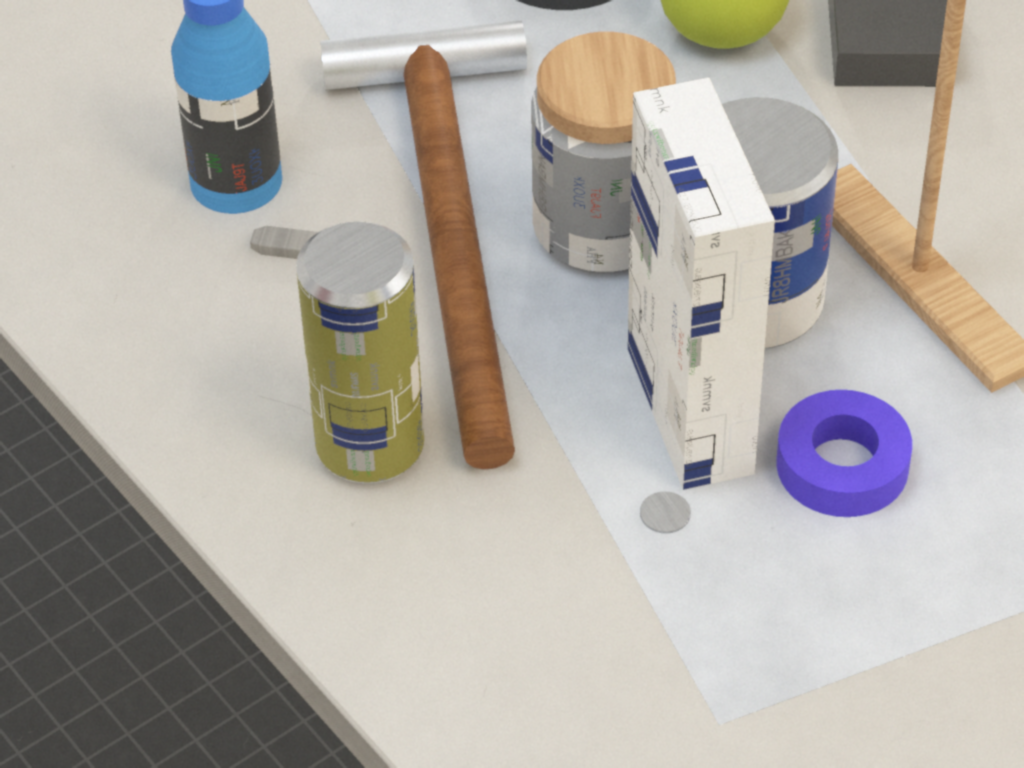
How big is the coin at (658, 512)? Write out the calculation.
Real size ≈ 2.4 cm
Endpoints: (640, 512), (690, 512)
Size in pixels = 690 - 640 = 50 px
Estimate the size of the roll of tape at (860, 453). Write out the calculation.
Real size ≈ 6.3 cm
Endpoints: (777, 447), (910, 458)
Size in pixels = sqrt((910 - 777)^2 + (458 - 447)^2) = 133 px
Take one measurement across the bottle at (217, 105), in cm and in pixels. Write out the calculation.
Real size ≈ 4.8 cm
Endpoints: (179, 110), (273, 99)
Size in pixels = sqrt((273 - 179)^2 + (110 - 99)^2) = 95 px
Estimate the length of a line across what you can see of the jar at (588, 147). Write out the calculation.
Real size ≈ 12.1 cm
Endpoints: (560, 260), (618, 32)
Size in pixels = sqrt((618 - 560)^2 + (260 - 32)^2) = 235 px
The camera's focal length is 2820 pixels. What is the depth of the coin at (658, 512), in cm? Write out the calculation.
Distance from the camera = focal length * real size / size in pixels = 2820 * 2.4 / 50 = 135.4 cm
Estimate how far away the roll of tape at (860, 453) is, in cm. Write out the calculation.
Distance from the camera = focal length * real size / size in pixels = 2820 * 6.3 / 133 = 133.6 cm
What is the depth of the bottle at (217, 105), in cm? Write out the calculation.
Distance from the camera = focal length * real size / size in pixels = 2820 * 4.8 / 95 = 142.5 cm
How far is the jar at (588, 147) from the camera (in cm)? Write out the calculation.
Distance from the camera = focal length * real size / size in pixels = 2820 * 12.1 / 235 = 145.2 cm
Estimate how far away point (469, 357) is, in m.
1.375
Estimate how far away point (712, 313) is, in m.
1.259
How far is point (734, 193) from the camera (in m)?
1.233
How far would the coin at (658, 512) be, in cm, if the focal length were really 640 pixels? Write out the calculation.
Distance from the camera = focal length * real size / size in pixels = 640 * 2.4 / 50 = 30.7 cm
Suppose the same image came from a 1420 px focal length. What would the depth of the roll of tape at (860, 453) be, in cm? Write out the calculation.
Distance from the camera = focal length * real size / size in pixels = 1420 * 6.3 / 133 = 67.3 cm
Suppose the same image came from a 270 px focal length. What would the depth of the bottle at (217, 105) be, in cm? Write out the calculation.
Distance from the camera = focal length * real size / size in pixels = 270 * 4.8 / 95 = 13.6 cm
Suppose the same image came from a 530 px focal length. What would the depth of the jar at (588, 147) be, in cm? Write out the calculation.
Distance from the camera = focal length * real size / size in pixels = 530 * 12.1 / 235 = 27.3 cm
